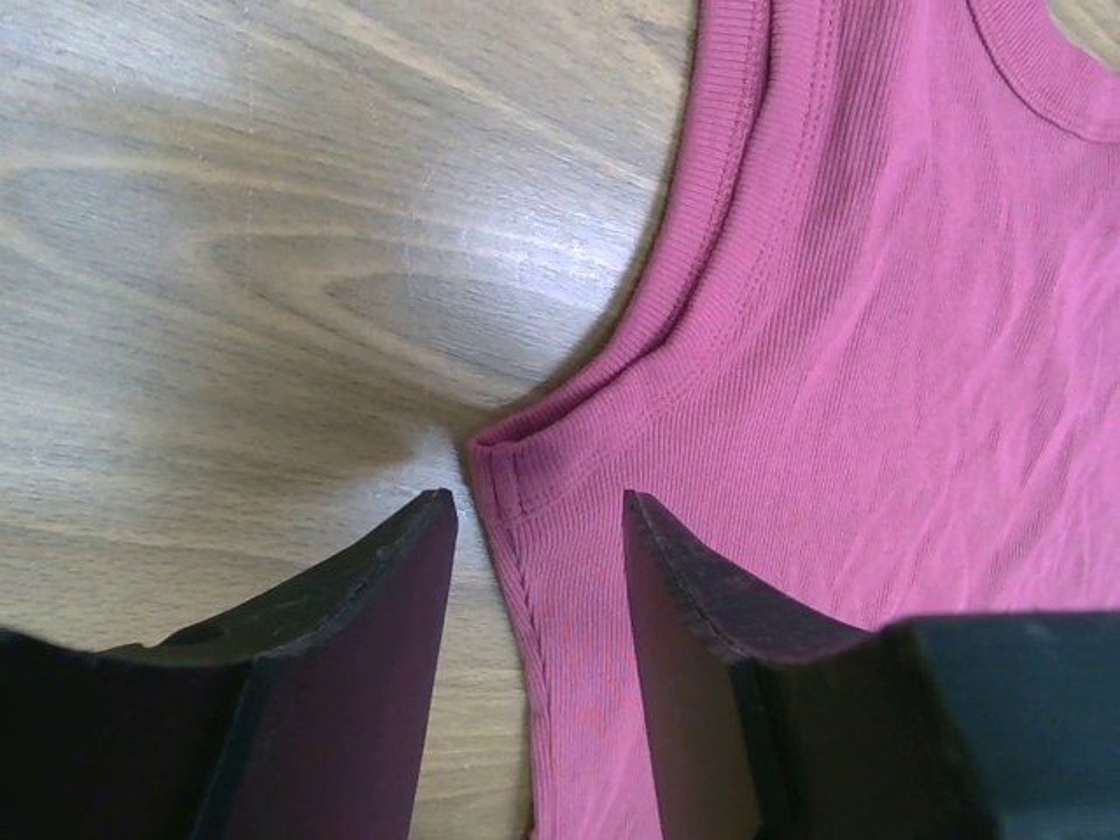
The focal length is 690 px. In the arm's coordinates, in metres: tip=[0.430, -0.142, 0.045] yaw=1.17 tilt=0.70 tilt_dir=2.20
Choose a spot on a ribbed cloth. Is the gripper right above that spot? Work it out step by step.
Ribbed cloth: at (858, 371)
Going straight down, the gripper lands at: (504, 470)
Error right in the picture ≈ 0.116 m
Error up in the picture ≈ 0.014 m
Picture right, in the arm's axes = (cos(yaw), sin(yaw)) = (cos(1.17), sin(1.17)) = (0.390, 0.921)
Picture up, in the arm's axes = (-sin(yaw), cos(yaw)) = (-0.921, 0.390)
Move = error right · picture right + error up · picture up = 0.116 · (0.390, 0.921) + 0.014 · (-0.921, 0.390) = (0.032, 0.112) m
Target = tip + move = (0.430, -0.142) + (0.032, 0.112) = (0.462, -0.030) m
Length of the move = √(0.032² + 0.112²) = 0.116 m
Lined up (within 0.02 m)? 0.116 ≥ 0.02, so no
